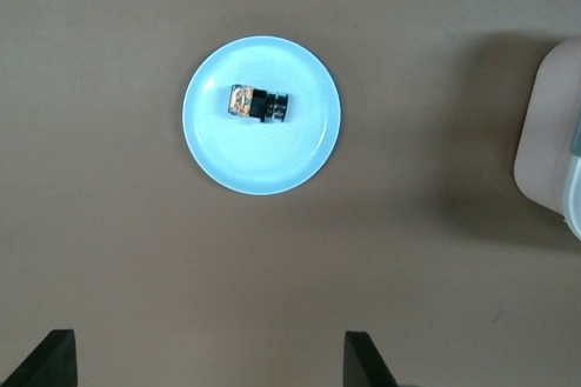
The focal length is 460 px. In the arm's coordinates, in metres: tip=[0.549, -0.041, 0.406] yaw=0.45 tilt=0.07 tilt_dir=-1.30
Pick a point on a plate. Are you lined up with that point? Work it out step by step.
Plate: at (265, 161)
Going straight down, the gripper lands at: (234, 182)
Error right in the image ≈ 0.037 m
Error up in the image ≈ 0.024 m
Image right, in the arm's axes = (cos(yaw), sin(yaw)) = (cos(0.45), sin(0.45)) = (0.900, 0.435)
Image up, in the arm's axes = (-sin(yaw), cos(yaw)) = (-0.435, 0.900)
Move = error right × image right + error up × image up = 0.037 × (0.900, 0.435) + 0.024 × (-0.435, 0.900) = (0.023, 0.038) m
Target = tip + move = (0.549, -0.041) + (0.023, 0.038) = (0.572, -0.003) m
Distance to move = √(0.023² + 0.038²) = 0.044 m
Lined up (within 0.02 m)? 0.044 ≥ 0.02, so no
